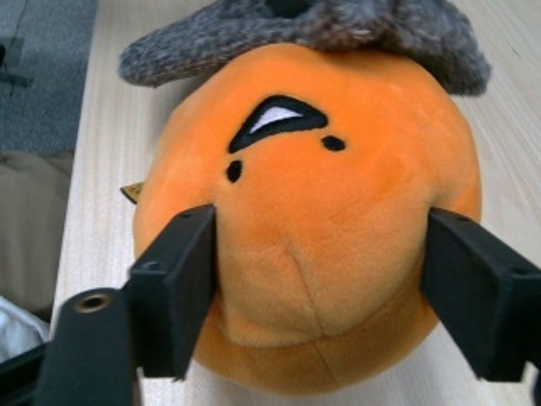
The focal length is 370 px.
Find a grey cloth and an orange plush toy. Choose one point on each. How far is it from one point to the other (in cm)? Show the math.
Grey cloth: pixel (418, 29), depth ≈ 11.0 cm
Orange plush toy: pixel (318, 141), depth ≈ 9.0 cm
Offset across the image ≈ 4.9 cm
Depth offset = 11.0 - 9.0 = 2.0 cm
Straight-line distance = √(offset across the image² + depth offset²) = √(4.9² + 2.0²) = 5.3 cm
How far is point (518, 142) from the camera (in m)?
0.256
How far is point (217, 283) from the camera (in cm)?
8.7
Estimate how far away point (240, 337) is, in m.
0.086
